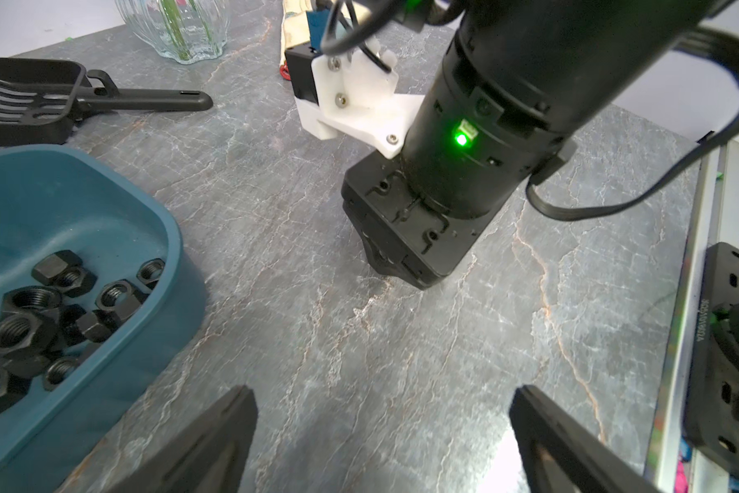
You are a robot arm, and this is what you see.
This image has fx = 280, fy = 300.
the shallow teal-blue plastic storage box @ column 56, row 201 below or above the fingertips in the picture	above
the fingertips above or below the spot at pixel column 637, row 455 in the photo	above
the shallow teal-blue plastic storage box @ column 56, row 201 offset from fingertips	left: 23.2 cm, up: 2.3 cm and forward: 12.8 cm
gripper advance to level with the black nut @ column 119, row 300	9.0 cm
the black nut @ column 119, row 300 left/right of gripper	left
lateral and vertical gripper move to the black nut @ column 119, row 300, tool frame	left: 17.8 cm and down: 3.1 cm
